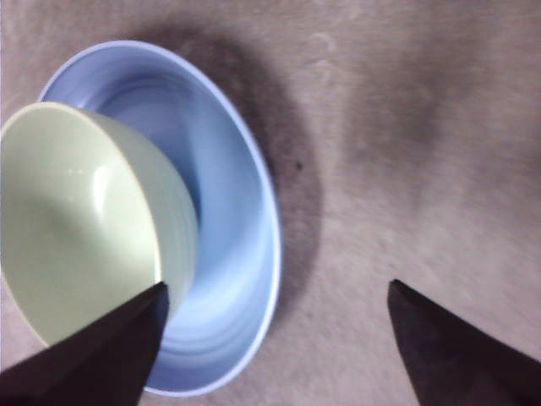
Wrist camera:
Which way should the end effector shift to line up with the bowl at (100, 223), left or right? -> left
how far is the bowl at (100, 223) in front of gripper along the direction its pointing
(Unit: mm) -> 133
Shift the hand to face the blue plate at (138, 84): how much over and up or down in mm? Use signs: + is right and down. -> (-83, -55)
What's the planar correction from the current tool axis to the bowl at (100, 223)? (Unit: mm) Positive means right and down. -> (-121, 36)
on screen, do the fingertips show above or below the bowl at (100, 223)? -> below
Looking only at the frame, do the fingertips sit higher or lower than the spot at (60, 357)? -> higher
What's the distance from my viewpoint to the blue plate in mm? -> 227
